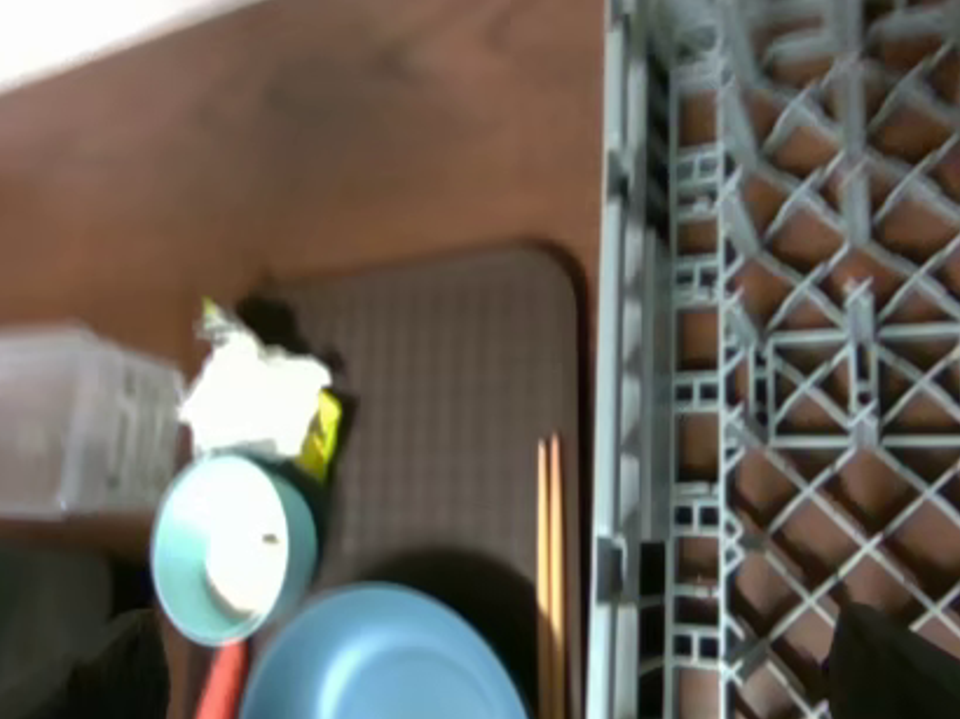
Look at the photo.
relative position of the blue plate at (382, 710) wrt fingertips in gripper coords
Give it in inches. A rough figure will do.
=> left by 3, down by 12, forward by 11
